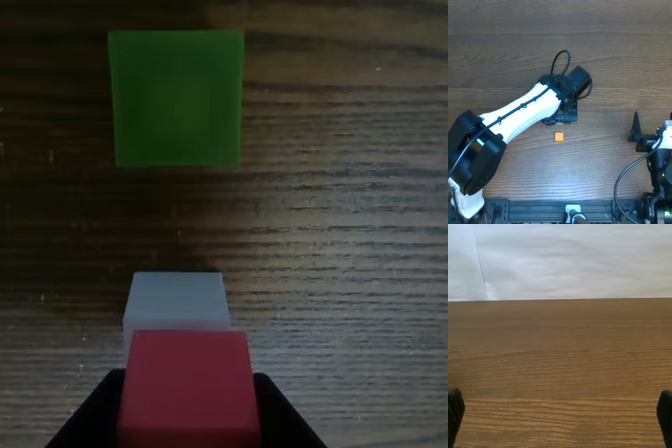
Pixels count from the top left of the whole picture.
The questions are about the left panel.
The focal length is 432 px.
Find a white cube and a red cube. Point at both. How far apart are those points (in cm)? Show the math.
White cube: pixel (176, 299), depth ~ 11.1 cm
Red cube: pixel (188, 389), depth ~ 8.0 cm
Difference in the image plane ~ 1.3 cm
Depth difference = 11.1 - 8.0 = 3.1 cm
Distance = sqrt(difference in the image plane**2 + depth difference**2) = sqrt(1.3**2 + 3.1**2) = 3.4 cm
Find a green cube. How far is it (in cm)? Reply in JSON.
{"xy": [176, 96], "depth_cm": 8.4}
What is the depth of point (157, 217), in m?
0.12
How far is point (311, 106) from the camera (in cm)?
10.9
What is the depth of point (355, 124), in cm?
11.1
